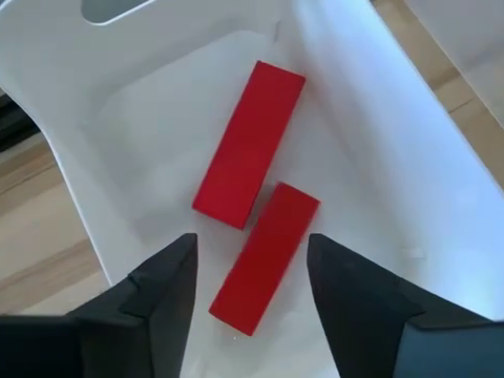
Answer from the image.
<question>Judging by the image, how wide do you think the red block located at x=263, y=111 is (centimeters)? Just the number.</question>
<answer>2.9</answer>
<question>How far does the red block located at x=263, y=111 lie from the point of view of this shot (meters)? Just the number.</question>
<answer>0.187</answer>
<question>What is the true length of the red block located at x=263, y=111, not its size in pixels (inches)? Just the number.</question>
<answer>3.6</answer>
